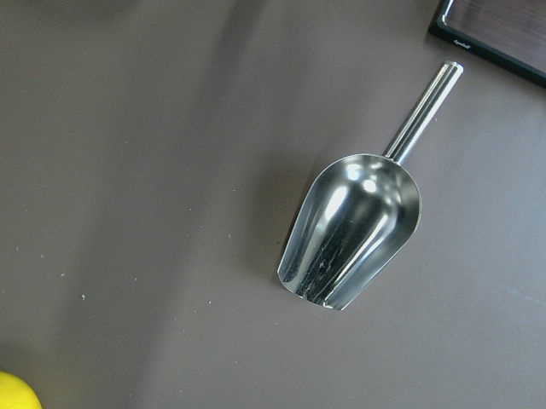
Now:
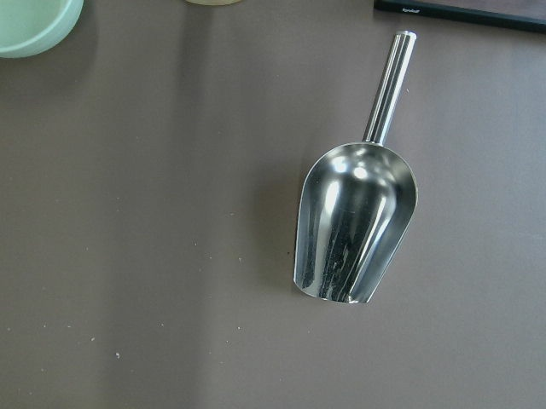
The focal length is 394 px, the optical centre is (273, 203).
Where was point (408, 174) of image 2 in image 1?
[415, 199]
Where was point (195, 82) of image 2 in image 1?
[235, 50]
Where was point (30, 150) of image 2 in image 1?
[50, 69]
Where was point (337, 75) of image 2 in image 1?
[374, 85]
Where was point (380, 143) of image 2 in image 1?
[398, 162]
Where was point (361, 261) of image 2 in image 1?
[346, 270]
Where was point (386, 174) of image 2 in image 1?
[394, 194]
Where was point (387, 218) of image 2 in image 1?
[383, 236]
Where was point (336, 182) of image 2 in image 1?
[344, 188]
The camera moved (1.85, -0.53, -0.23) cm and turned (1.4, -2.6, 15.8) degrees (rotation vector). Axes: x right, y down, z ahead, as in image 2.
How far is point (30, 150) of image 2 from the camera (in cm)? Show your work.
Match in image 1: (50, 69)
Lens distortion: small
Corrected for the turn = (50, 69) rotated by (-1.4, 2.6, -15.8) degrees = (49, 144)
Disparity in x = 49 - 30 = 19 px
Pixels from centre = 49 - 273 = -224 px
Depth = (focal length × move right - pixels from centre × move ahead) / disparity = (394 × 1.85 - (-224) × (-0.23)) / 19 = (728.9 - 51.52) / 19 = 677.38 / 19 = 35.7 cm
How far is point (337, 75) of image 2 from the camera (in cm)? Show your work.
Match in image 1: (374, 85)
Lens distortion: small
Corrected for the turn = (374, 85) rotated by (-1.4, 2.6, -15.8) degrees = (357, 69)
Disparity in x = 357 - 337 = 20 px
Pixels from centre = 357 - 273 = 84 px
Depth = (focal length × move right - pixels from centre × move ahead) / disparity = (394 × 1.85 - 84 × (-0.23)) / 20 = (728.9 - (-19.32)) / 20 = 748.22 / 20 = 37.4 cm
